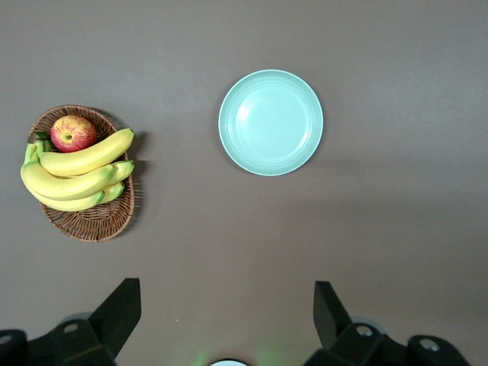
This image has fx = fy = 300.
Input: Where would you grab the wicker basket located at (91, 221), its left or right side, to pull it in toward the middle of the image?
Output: Right
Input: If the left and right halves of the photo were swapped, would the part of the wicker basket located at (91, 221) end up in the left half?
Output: No
